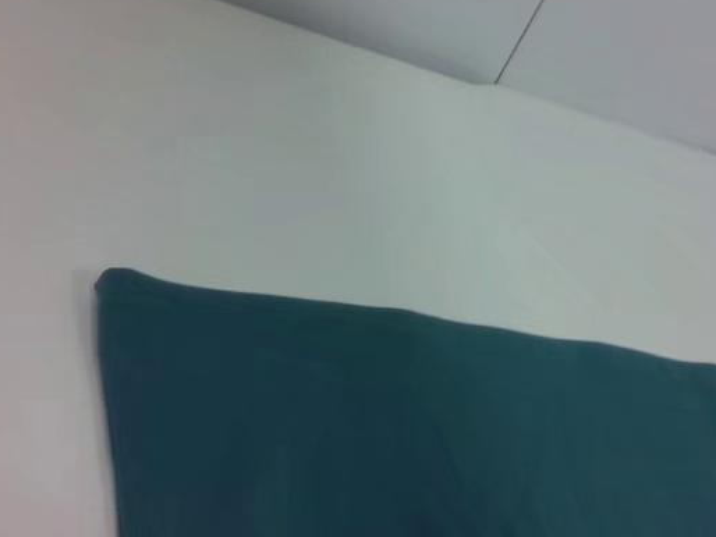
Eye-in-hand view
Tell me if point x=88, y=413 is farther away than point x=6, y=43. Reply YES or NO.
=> NO
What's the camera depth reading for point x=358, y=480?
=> 0.373 m
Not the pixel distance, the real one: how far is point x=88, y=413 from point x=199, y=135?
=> 0.251 m
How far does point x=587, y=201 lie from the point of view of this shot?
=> 0.723 m
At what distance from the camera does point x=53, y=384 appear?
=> 0.350 m
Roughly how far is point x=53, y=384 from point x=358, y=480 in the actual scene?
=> 0.137 m
